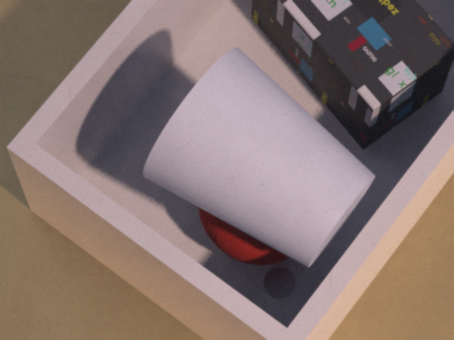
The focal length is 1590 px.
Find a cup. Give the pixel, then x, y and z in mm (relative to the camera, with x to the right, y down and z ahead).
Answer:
(258, 161), at (17, -5, 856)

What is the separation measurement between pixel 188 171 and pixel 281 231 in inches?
2.38

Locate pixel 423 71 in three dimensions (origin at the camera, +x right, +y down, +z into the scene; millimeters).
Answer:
(119, -60, 962)

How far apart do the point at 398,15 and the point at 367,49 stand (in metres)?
0.029

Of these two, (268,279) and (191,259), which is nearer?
(191,259)

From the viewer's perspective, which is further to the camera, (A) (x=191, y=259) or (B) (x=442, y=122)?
(B) (x=442, y=122)

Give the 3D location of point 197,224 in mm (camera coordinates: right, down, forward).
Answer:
(-19, 34, 1008)

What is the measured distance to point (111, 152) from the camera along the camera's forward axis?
3.357 ft

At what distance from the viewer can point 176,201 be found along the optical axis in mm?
1013

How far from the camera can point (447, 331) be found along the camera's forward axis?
0.989 metres

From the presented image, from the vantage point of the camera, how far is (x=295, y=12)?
0.974 metres

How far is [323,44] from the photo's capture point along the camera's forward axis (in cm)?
96.7

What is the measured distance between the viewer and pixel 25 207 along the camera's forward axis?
101.4cm

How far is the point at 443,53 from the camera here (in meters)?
0.965

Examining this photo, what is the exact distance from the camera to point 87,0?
3.480 feet

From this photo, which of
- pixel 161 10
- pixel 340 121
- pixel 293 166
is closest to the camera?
pixel 293 166

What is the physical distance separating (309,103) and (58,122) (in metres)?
0.194

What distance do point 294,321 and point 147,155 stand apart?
0.200 m
